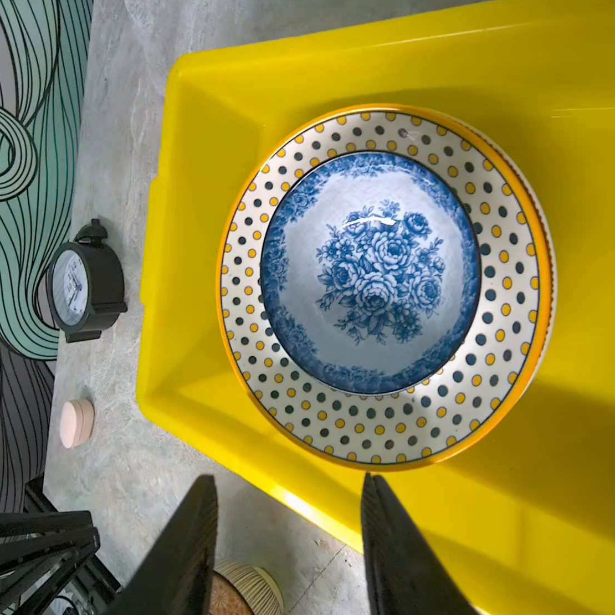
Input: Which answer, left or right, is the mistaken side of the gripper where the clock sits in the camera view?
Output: right
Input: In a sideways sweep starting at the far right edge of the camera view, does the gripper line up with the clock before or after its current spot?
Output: after
